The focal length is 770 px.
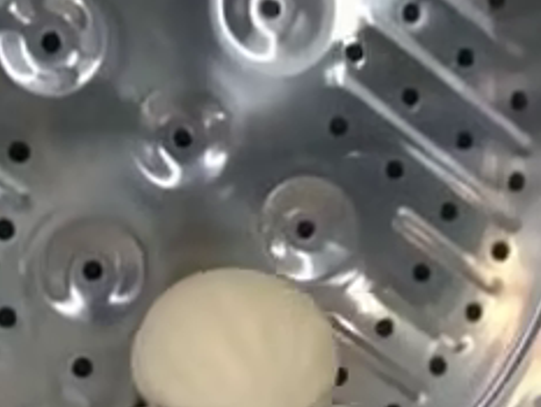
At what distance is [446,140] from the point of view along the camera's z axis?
27.0 centimetres

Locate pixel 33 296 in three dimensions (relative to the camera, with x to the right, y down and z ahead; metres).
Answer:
(-0.076, 0.030, 0.242)

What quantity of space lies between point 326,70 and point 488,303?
3.83 inches

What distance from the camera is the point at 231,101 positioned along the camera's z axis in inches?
10.00

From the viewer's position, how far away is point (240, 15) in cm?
25.4

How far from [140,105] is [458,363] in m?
0.139

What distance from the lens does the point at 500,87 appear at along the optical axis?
10.81 inches

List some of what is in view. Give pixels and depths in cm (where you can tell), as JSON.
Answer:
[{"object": "steamer floor", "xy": [38, 112], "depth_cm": 24.1}, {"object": "baozi", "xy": [233, 354]}]

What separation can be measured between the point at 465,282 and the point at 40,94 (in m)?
0.156

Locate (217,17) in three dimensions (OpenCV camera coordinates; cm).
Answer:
(-1.8, -6.0, 25.3)

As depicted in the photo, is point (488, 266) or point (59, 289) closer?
point (59, 289)

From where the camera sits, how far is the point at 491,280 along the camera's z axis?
0.271 m

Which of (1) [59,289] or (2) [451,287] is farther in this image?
(2) [451,287]

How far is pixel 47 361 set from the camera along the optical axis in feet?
0.793

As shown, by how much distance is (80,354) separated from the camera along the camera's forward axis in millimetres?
244

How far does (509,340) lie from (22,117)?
17.9 centimetres

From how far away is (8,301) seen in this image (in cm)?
24.0
